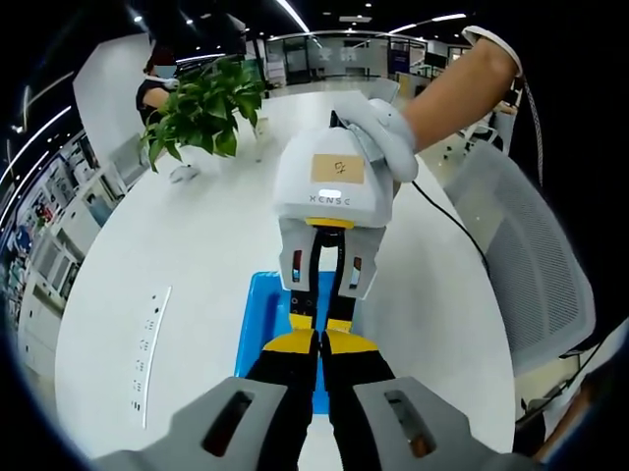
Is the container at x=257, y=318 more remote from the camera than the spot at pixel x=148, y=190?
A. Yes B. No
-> B
